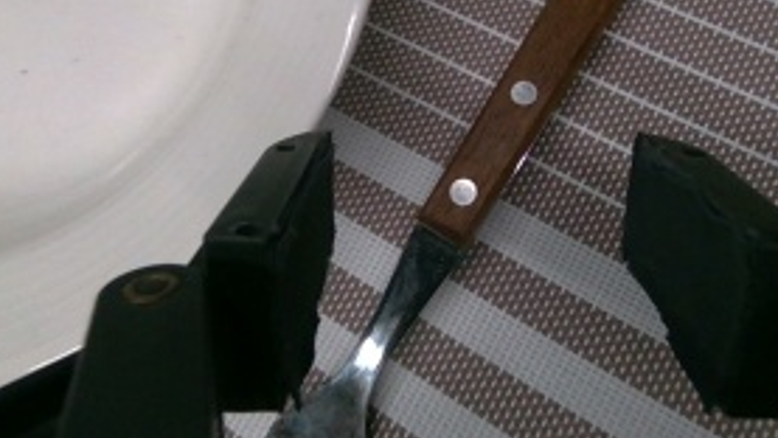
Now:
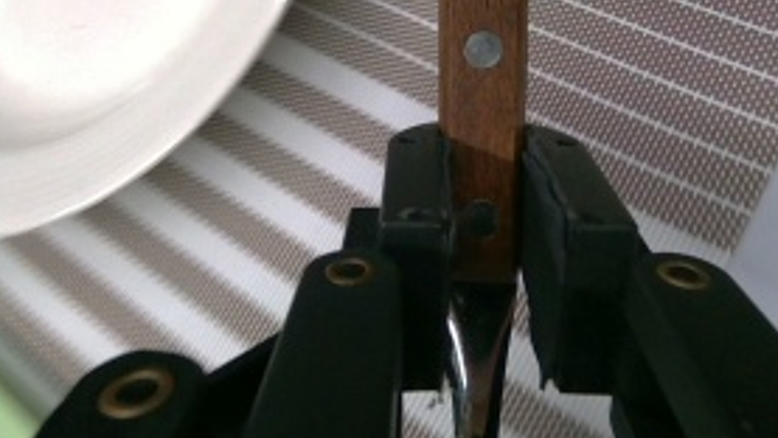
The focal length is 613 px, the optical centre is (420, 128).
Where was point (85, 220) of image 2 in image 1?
hidden
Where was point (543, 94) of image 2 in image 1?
hidden
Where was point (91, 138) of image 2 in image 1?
[58, 250]
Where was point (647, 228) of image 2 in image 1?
out of view
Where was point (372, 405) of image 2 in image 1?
on the gripper
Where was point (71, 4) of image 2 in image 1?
[13, 37]
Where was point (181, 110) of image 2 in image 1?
[193, 223]
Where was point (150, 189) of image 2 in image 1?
hidden
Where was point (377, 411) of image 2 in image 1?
on the gripper
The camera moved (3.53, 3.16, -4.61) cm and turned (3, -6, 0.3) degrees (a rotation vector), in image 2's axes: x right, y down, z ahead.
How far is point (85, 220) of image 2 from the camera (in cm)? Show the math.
Same point in image 1: hidden, so can't triangulate
Depth by eye ≈ 21.1 cm
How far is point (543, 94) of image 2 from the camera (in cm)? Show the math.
Same point in image 1: hidden, so can't triangulate
Depth by eye ≈ 18.5 cm
